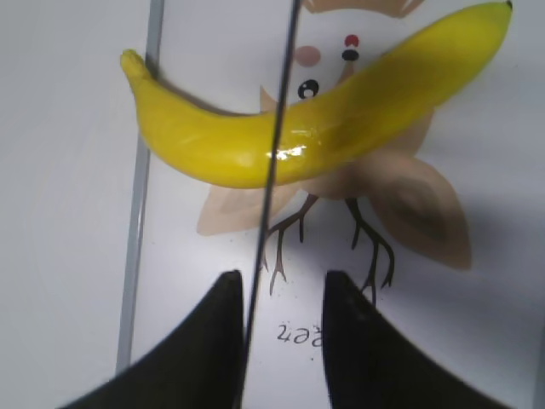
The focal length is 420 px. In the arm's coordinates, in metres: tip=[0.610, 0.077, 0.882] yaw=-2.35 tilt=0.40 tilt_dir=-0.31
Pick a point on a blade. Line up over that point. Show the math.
Blade: at (272, 170)
Going straight down, the gripper lands at: (315, 254)
Gap right in the picture ≈ -0.017 m
Gap up in the picture ≈ 0.043 m
Picture right, in the arm's axes = (cos(yaw), sin(yaw)) = (cos(-2.35), sin(-2.35)) = (-0.703, -0.711)
Picture up, in the arm's axes = (-sin(yaw), cos(yaw)) = (0.711, -0.703)
Move = gap right × picture right + gap up × picture up = -0.017 × (-0.703, -0.711) + 0.043 × (0.711, -0.703) = (0.043, -0.018) m
Target = tip + move = (0.610, 0.077) + (0.043, -0.018) = (0.653, 0.059) m
Length of the move = √(0.043² + (-0.018)²) = 0.047 m
Lined up before moving (within 0.02 m)? 0.047 ≥ 0.02, so no
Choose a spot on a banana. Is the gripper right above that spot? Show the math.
Banana: at (341, 118)
Going straight down, the gripper lands at: (315, 254)
Gap right in the picture ≈ 0.014 m
Gap up in the picture ≈ 0.064 m
Picture right, in the arm's axes = (cos(yaw), sin(yaw)) = (cos(-2.35), sin(-2.35)) = (-0.703, -0.711)
Picture up, in the arm's axes = (-sin(yaw), cos(yaw)) = (0.711, -0.703)
Move = gap right × picture right + gap up × picture up = 0.014 × (-0.703, -0.711) + 0.064 × (0.711, -0.703) = (0.036, -0.055) m
Target = tip + move = (0.610, 0.077) + (0.036, -0.055) = (0.646, 0.022) m
Length of the move = √(0.036² + (-0.055)²) = 0.066 m
Lined up (within 0.02 m)? 0.066 ≥ 0.02, so no
